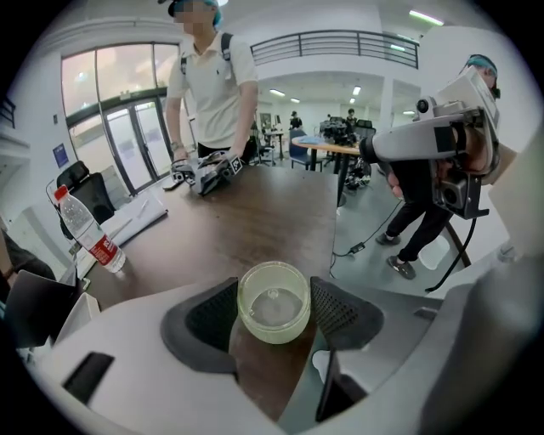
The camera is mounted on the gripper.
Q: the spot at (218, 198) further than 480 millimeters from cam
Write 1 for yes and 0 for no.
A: 0
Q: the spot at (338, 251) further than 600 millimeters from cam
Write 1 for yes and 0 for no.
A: 1
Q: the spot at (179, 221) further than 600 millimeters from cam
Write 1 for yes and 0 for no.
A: 0
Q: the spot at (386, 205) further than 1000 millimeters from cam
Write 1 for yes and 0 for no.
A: 1
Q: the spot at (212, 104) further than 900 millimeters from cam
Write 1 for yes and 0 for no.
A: 0
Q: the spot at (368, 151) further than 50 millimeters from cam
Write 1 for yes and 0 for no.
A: 1
